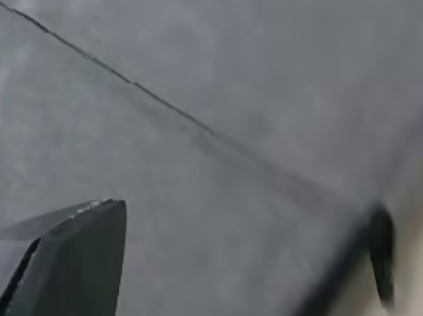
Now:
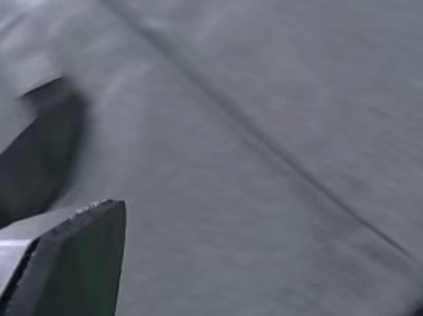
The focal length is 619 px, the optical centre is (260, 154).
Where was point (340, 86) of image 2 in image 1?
[213, 21]
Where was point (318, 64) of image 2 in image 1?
[189, 3]
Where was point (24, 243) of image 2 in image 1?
on the gripper
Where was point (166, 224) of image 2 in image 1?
hidden
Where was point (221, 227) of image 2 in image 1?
hidden
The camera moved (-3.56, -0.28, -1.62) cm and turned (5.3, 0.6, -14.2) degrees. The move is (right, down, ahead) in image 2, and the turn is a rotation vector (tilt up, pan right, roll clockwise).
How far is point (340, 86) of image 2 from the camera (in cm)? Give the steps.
In image 1: (213, 21)
Lens distortion: small
With the camera's turn undone = (213, 21) rotated by (-5.3, -0.6, 14.2) degrees = (234, 71)
Parallax in x = 234 − 340 = -106 px
Pixels from centre = 234 − 260 = -26 px
Depth = (focal length × move right − pixels from centre × move ahead) ÷ parallax = (619 × (-3.56) − (-26) × (-1.62)) ÷ (-106) = (-2203.64 − 42.12) ÷ (-106) = -2245.76 ÷ (-106) = 21.2 cm
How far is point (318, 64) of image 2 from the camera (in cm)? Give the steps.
In image 1: (189, 3)
Lens distortion: small
With the camera's turn undone = (189, 3) rotated by (-5.3, -0.6, 14.2) degrees = (215, 49)
Parallax in x = 215 − 318 = -103 px
Pixels from centre = 215 − 260 = -45 px
Depth = (focal length × move right − pixels from centre × move ahead) ÷ parallax = (619 × (-3.56) − (-45) × (-1.62)) ÷ (-103) = (-2203.64 − 72.9) ÷ (-103) = -2276.54 ÷ (-103) = 22.1 cm
